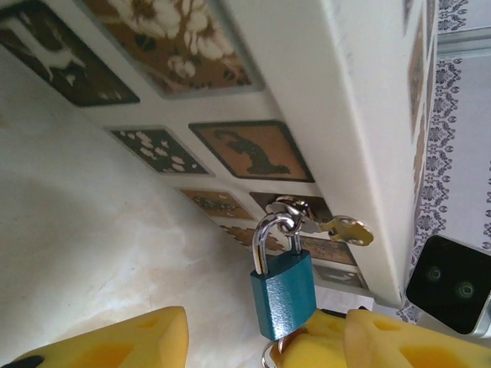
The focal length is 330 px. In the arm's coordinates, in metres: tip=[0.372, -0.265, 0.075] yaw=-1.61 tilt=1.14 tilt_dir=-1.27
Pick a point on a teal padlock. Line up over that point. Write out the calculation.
Teal padlock: pixel (282, 281)
Where the gripper would land: (123, 287)
Error right in the image ≈ 0.020 m
Error up in the image ≈ 0.005 m
Image right, in the arm's axes = (cos(yaw), sin(yaw)) = (cos(-1.61), sin(-1.61)) = (-0.039, -0.999)
Image up, in the arm's axes = (-sin(yaw), cos(yaw)) = (0.999, -0.039)
Move = error right * image right + error up * image up = 0.020 * (-0.039, -0.999) + 0.005 * (0.999, -0.039) = (0.004, -0.020) m
Target = tip + move = (0.372, -0.265) + (0.004, -0.020) = (0.376, -0.285) m
Length of the move = sqrt(0.004^2 + (-0.020)^2) = 0.02040 m
Lined up to begin with (within 0.02 m)? 0.02040 >= 0.02, so no
